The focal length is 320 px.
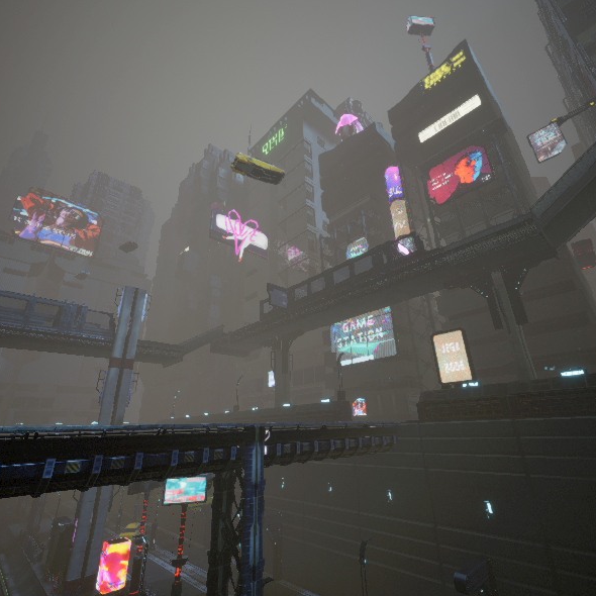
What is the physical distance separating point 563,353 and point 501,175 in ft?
62.8

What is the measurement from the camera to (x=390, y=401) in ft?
119

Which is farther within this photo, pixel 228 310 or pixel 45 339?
pixel 228 310

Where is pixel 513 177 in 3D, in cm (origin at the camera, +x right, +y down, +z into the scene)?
(2255, -1266, 3298)

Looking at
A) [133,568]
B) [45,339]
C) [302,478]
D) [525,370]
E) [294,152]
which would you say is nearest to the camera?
[525,370]

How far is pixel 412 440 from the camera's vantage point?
899 inches

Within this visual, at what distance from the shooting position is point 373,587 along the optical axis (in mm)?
22771

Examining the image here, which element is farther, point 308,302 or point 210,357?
point 210,357

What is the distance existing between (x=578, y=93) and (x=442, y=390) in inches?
1738

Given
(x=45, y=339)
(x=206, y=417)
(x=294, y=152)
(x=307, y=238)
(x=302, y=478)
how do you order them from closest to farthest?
(x=302, y=478)
(x=45, y=339)
(x=206, y=417)
(x=307, y=238)
(x=294, y=152)

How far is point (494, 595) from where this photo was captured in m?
17.2

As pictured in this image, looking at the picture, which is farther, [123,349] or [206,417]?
[206,417]

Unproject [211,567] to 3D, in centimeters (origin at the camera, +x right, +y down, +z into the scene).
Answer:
(-393, 1229, 1521)

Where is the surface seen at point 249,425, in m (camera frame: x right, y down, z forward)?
(-2.21, 5.78, 14.91)

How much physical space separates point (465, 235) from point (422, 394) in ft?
59.4

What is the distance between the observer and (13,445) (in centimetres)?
990

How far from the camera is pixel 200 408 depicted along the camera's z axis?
245ft

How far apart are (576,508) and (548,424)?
3.89 m

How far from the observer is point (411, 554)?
844 inches

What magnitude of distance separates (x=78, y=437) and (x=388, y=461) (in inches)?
797

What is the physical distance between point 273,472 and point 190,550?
48.0ft

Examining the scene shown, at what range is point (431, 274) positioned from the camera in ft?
86.6

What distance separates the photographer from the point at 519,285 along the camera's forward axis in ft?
77.0
